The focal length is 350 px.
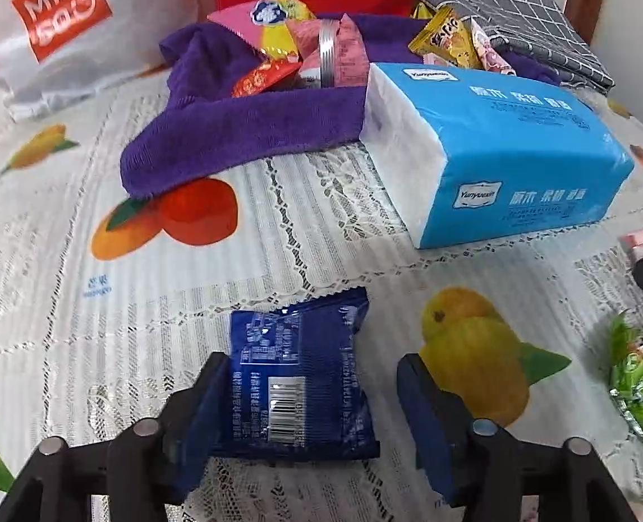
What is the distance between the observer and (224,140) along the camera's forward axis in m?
0.18

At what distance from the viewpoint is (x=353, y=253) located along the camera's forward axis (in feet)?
0.51

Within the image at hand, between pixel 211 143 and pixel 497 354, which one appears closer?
pixel 497 354

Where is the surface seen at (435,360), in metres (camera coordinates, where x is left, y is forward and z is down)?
(-0.044, 0.124, 0.038)

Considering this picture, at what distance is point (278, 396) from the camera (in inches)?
4.09

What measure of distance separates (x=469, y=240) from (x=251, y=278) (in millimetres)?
105

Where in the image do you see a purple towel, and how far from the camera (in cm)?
[237,130], 17.5 cm

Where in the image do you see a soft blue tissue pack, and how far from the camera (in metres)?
(495,152), 0.119 metres

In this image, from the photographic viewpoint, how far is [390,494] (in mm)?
93

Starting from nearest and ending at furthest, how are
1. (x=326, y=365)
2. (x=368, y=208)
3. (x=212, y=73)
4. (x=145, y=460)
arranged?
(x=145, y=460) < (x=326, y=365) < (x=368, y=208) < (x=212, y=73)

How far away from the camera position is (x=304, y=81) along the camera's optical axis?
0.19m

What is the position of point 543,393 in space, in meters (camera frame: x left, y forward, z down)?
(-0.093, 0.114, 0.054)

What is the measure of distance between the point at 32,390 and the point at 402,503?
0.16 m

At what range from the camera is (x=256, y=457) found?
0.312ft

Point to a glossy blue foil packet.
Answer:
[301, 377]

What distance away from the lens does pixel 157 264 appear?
0.15 m

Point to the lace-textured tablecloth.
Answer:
(40, 287)

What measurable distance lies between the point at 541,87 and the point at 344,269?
0.571 feet

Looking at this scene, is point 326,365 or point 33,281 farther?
point 33,281

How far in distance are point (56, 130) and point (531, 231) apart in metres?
0.37

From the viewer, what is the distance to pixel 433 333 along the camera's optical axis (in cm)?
13.2
